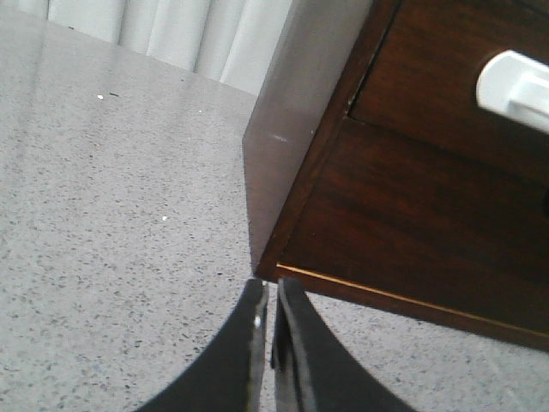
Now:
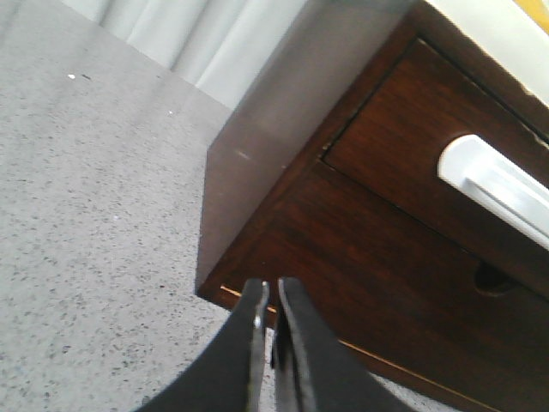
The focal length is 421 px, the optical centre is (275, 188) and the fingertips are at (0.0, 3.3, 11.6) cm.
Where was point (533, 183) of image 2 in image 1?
out of view
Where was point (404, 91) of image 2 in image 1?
[420, 22]
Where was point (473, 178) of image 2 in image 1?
[519, 99]
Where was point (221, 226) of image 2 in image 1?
[266, 207]
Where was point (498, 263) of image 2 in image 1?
out of view
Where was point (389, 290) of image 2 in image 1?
[451, 238]
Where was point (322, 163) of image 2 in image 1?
[351, 119]
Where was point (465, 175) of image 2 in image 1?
[508, 98]
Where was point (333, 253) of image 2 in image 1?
[382, 211]
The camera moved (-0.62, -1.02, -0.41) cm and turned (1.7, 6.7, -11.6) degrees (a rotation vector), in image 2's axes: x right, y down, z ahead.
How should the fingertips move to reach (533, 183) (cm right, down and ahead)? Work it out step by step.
Match in image 1: out of view, so can't triangulate
Depth ≈ 24.4 cm
Right of the camera ≈ 14.8 cm
Down from the camera ≈ -0.3 cm
Offset = (right, down, depth) - fingertips = (14.8, -0.3, 24.4) - (0.0, 3.3, 11.6) = (14.8, -3.6, 12.8) cm
Is that point where the fingertips would close? no
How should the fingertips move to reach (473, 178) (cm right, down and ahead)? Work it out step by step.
Match in image 1: (519, 99)
Lens distortion: small
Without the rotation = (519, 99) rotated by (-1.7, -6.7, 11.6) degrees = (467, 160)
Disparity in y = 160 - 178 = -18 px
Pixels from centre = 160 - 188 = -28 px
Depth = (focal length * move down - pixels from centre * move ahead) / disparity = (421 * (-1.02) - (-28) * (-0.41)) / (-18) = (-429.42 - 11.48) / (-18) = -440.9 / (-18) = 24.5 cm
Right of the camera = (x - centre x) * depth / focal length = (473 - 275) * 24.5 / 421 = 11.5 cm
Down from the camera = (y - centre y) * depth / focal length = (178 - 188) * 24.5 / 421 = -0.6 cm
Offset = (right, down, depth) - fingertips = (11.5, -0.6, 24.5) - (0.0, 3.3, 11.6) = (11.5, -3.9, 12.9) cm
Is that point where the fingertips would close? no
